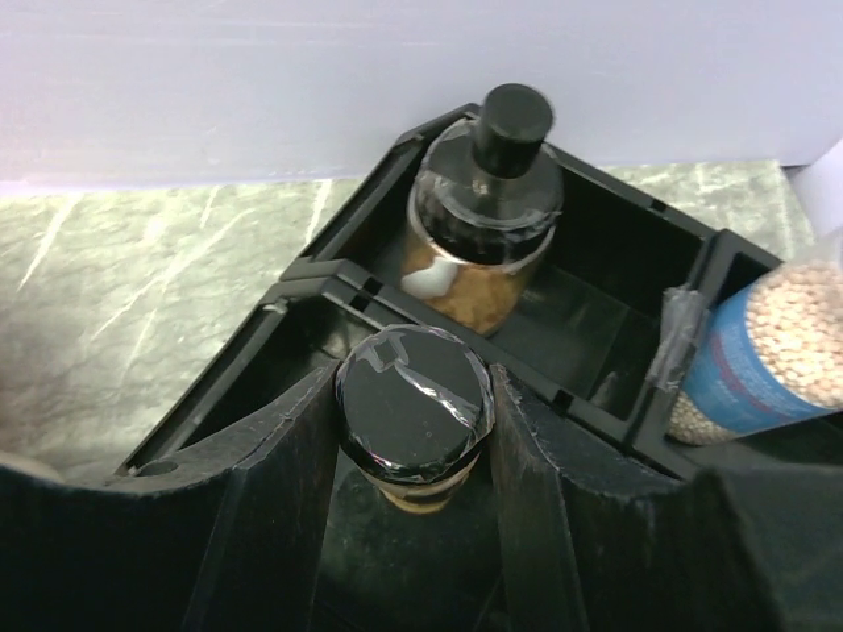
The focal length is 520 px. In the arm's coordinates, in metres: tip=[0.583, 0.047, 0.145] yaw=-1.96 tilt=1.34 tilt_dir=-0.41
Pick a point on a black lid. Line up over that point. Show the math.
Black lid: at (414, 391)
Where the gripper would land: (412, 377)
Error right in the image ≈ -0.001 m
Error up in the image ≈ -0.009 m
Image right, in the arm's axes = (cos(yaw), sin(yaw)) = (cos(-1.96), sin(-1.96)) = (-0.379, -0.925)
Image up, in the arm's axes = (-sin(yaw), cos(yaw)) = (0.925, -0.379)
Move = error right · image right + error up · image up = -0.001 · (-0.379, -0.925) + (-0.009) · (0.925, -0.379) = (-0.008, 0.004) m
Goal = tip + move = (0.583, 0.047) + (-0.008, 0.004) = (0.575, 0.051) m
Distance to move = √((-0.008)² + 0.004²) = 0.009 m
Lined up to begin with (within 0.02 m)? 0.009 < 0.02, so yes
